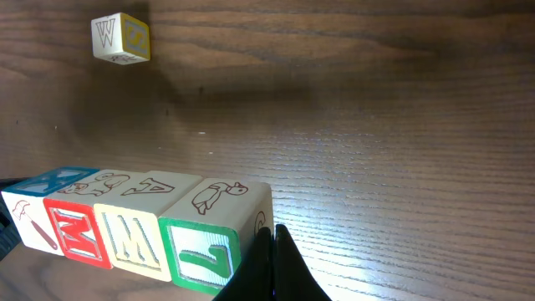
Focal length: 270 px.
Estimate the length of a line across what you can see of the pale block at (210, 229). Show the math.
Real size: about 4.4 cm
Edges: (171, 274), (252, 182)
Size in the image = sqrt((252 - 171)^2 + (274 - 182)^2) = 123 px
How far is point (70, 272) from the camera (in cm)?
28.4
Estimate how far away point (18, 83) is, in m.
0.289
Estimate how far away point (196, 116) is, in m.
0.220
